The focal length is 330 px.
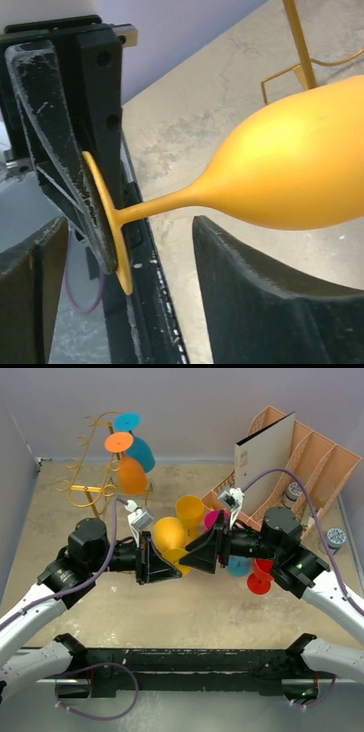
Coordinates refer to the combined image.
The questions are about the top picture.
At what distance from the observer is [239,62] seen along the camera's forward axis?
63.7cm

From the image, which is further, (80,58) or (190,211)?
(190,211)

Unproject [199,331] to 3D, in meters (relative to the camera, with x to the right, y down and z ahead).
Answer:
(0.021, 0.195, 0.431)

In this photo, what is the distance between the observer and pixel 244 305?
0.265 feet

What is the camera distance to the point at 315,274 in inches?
15.99

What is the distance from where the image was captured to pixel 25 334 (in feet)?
0.27

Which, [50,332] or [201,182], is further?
[201,182]

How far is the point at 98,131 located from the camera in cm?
17.1

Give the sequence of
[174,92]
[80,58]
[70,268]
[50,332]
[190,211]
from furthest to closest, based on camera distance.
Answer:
[174,92] → [70,268] → [190,211] → [80,58] → [50,332]

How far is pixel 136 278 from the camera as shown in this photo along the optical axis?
0.51m

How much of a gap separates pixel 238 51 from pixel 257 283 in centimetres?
64.1

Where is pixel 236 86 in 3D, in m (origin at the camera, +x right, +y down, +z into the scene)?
(0.094, -0.172, 0.612)

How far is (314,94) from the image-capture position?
17.8 cm

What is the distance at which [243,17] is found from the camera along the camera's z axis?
71.1 cm

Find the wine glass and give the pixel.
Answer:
(330, 155)

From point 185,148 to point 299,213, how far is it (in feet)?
1.42

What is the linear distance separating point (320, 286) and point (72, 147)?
0.429 feet

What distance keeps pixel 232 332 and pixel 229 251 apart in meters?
0.02
